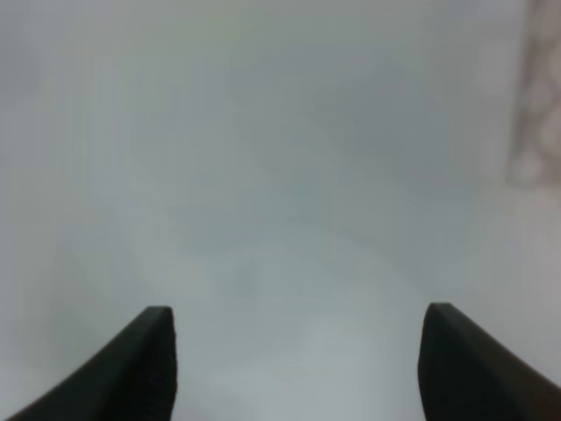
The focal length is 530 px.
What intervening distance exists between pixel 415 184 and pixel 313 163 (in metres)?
0.061

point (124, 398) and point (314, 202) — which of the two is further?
point (314, 202)

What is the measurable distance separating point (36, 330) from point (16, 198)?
0.272 ft

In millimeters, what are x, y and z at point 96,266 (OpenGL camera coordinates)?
(-108, -30, -307)

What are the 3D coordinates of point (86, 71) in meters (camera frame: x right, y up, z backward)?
(-0.100, 0.071, -0.269)

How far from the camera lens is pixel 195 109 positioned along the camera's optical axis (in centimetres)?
28.0

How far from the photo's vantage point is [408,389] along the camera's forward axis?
355 mm

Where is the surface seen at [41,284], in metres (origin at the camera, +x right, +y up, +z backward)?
(-0.140, -0.041, -0.309)

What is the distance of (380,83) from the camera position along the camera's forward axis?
0.283 m

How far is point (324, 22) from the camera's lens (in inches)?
10.61

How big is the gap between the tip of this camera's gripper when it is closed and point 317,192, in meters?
0.184

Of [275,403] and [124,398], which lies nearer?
[124,398]

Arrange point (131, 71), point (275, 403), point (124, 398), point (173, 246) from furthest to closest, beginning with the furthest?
point (275, 403) → point (173, 246) → point (131, 71) → point (124, 398)

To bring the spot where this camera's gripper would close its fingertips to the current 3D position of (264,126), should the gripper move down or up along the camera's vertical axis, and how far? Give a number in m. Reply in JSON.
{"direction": "up", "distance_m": 0.077}

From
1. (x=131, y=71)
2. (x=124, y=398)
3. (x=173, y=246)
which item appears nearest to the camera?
(x=124, y=398)

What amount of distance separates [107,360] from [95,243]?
0.726 feet

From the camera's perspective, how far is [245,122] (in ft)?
0.933

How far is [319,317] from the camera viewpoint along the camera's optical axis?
0.331 m

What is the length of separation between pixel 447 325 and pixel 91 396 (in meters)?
0.068

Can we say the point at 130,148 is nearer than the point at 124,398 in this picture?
No

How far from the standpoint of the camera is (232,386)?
1.129 ft

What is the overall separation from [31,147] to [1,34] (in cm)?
5.7

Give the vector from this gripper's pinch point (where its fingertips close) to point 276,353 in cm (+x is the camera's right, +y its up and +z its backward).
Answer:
(-0.9, -5.9, -21.4)

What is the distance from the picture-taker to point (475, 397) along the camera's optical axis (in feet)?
0.311

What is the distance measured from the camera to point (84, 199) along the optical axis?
29.3 cm

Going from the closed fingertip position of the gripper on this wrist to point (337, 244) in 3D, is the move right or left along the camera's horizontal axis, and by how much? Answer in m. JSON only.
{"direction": "right", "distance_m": 0.027}

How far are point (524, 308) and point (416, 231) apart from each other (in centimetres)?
9.2
